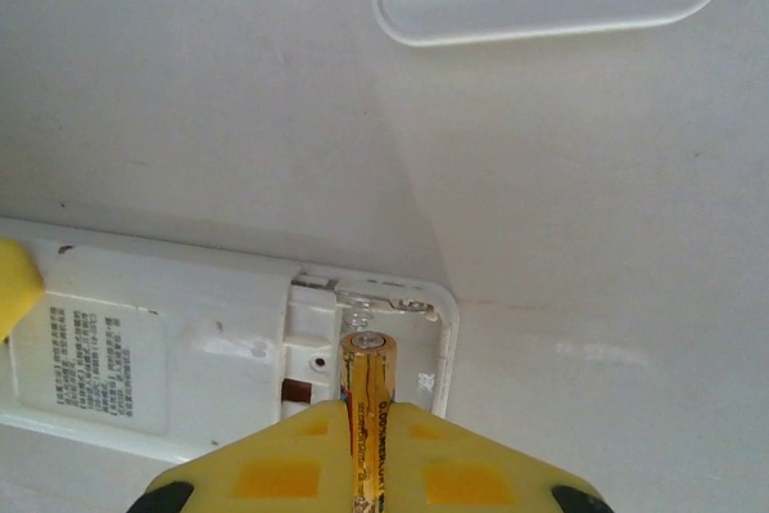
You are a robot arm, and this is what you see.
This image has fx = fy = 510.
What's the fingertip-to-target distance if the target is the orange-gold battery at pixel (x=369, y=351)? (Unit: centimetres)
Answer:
About 1.6 centimetres.
